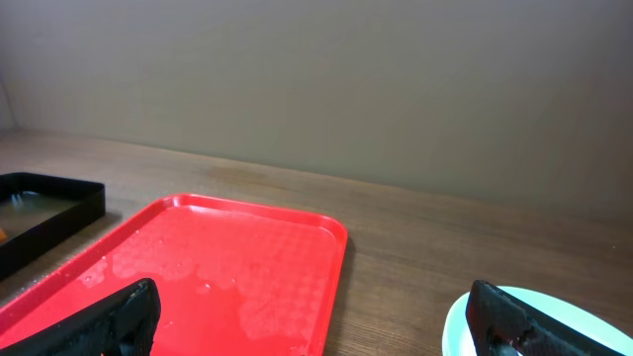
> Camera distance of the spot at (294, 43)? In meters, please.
0.581
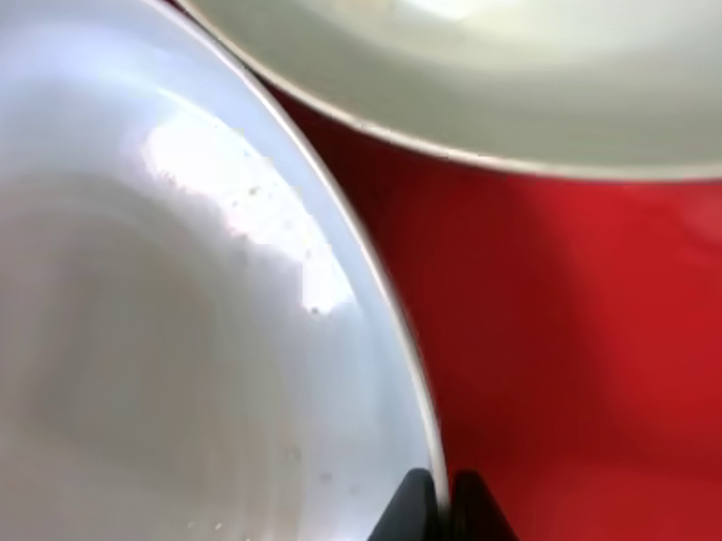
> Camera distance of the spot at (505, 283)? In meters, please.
0.102
